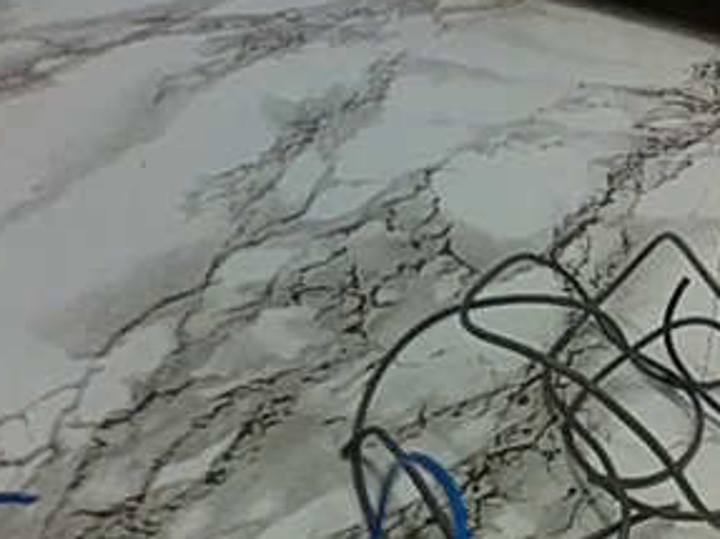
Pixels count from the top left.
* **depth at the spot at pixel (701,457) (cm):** 18
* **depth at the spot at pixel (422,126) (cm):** 29
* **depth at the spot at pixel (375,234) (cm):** 24
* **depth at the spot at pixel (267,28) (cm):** 34
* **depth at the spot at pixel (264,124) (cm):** 28
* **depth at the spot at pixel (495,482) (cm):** 17
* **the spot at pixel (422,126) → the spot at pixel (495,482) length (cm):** 15
